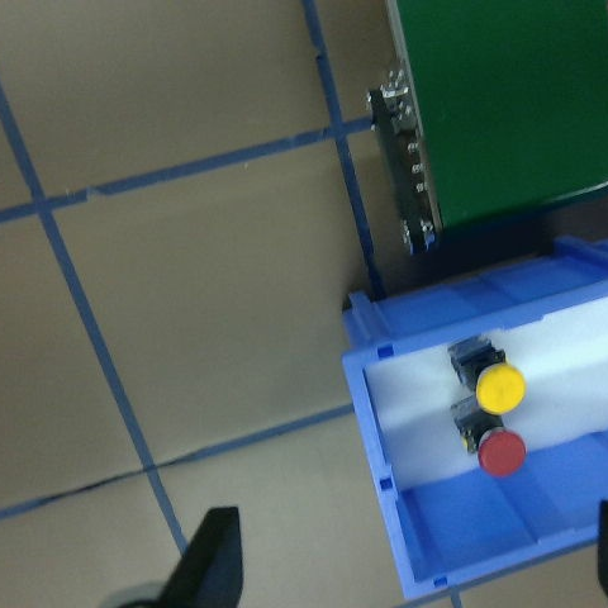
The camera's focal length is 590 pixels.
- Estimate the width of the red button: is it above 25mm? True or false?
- true
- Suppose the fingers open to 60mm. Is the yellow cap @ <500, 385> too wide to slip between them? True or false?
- false
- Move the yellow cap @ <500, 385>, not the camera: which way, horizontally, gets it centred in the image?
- left
